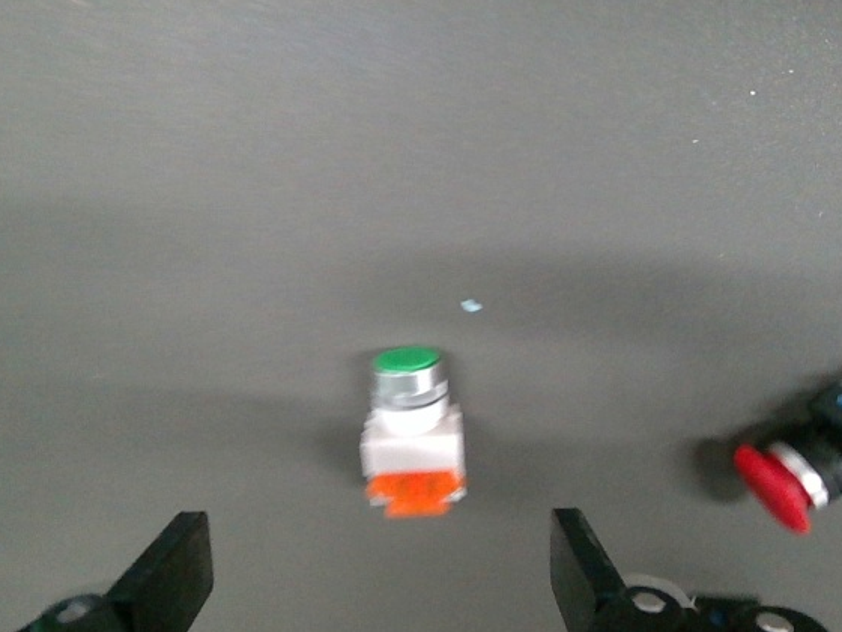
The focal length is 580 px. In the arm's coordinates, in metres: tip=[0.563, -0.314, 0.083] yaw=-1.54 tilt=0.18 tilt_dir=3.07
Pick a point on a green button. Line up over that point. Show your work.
Green button: pixel (403, 358)
Going straight down, the gripper lands at: (396, 443)
Offset right in the image ~ 0.003 m
Offset up in the image ~ 0.030 m
Image right, in the arm's axes = (cos(yaw), sin(yaw)) = (cos(-1.54), sin(-1.54)) = (0.031, -1.000)
Image up, in the arm's axes = (-sin(yaw), cos(yaw)) = (1.000, 0.031)
Move = offset right * image right + offset up * image up = 0.003 * (0.031, -1.000) + 0.030 * (1.000, 0.031) = (0.030, -0.002) m
Target = tip + move = (0.563, -0.314) + (0.030, -0.002) = (0.593, -0.316) m
Distance to move = sqrt(0.030**2 + (-0.002)**2) = 0.030 m
Lined up before moving (within 0.02 m)? 0.030 >= 0.02, so no
